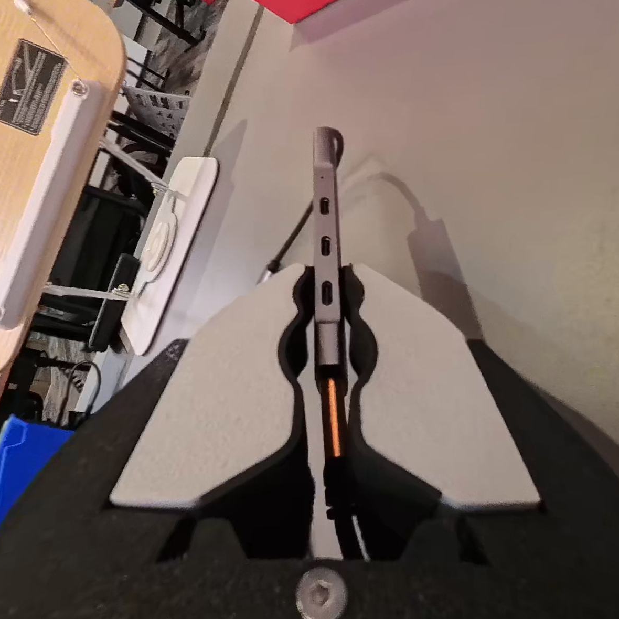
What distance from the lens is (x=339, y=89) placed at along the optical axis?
28.4 centimetres

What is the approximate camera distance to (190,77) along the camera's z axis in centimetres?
378.0

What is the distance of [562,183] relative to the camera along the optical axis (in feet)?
0.47

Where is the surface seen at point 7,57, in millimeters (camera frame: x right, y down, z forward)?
(-245, -206, 355)

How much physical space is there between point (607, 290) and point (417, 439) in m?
0.09

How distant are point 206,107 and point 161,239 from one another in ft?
0.62

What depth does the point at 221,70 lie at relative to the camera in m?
0.53

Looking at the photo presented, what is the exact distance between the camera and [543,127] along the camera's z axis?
154 mm

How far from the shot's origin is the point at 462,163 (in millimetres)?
181

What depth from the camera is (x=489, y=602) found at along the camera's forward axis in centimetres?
4.8

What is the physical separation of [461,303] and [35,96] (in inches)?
15.20

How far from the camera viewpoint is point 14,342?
14.49 inches

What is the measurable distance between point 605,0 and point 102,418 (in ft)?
0.69

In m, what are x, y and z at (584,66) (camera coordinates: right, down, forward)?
(0.100, -0.088, 0.147)

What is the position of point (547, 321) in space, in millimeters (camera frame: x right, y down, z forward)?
(78, 4, 134)

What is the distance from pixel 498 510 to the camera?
0.201 ft
